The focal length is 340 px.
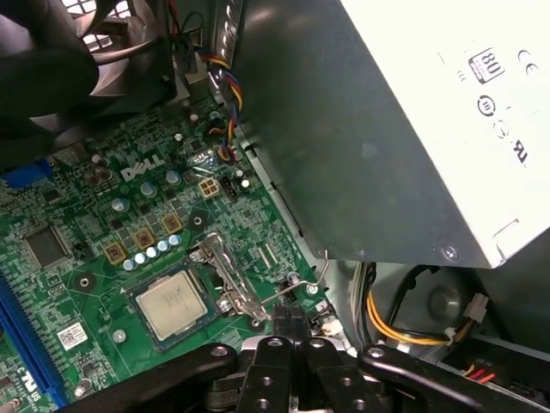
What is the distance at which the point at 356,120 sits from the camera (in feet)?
0.38

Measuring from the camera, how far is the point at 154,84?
0.16m

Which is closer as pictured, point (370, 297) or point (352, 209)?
point (352, 209)

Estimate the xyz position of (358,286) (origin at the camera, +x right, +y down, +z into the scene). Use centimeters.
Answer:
(5.7, 4.8, 22.6)

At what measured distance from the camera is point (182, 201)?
0.22m

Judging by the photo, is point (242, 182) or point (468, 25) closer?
point (468, 25)

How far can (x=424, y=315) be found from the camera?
0.843 ft

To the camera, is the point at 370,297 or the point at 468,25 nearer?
the point at 468,25

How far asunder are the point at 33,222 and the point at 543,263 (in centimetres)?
30.0

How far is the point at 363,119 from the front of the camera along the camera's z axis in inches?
4.45

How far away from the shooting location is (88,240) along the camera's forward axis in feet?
0.67

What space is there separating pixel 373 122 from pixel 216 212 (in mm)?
135

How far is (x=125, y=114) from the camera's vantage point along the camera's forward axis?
0.17 m

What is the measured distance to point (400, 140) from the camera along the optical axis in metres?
0.10

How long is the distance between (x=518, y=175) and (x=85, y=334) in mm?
223

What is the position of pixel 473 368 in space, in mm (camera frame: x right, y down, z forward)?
(127, 99, 214)

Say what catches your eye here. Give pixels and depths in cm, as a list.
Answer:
- green motherboard [130,198]: 21.1 cm
- cpu [173,305]: 20.3 cm
- grey power supply [387,129]: 10.5 cm

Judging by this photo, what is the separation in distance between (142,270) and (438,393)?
17.2 cm
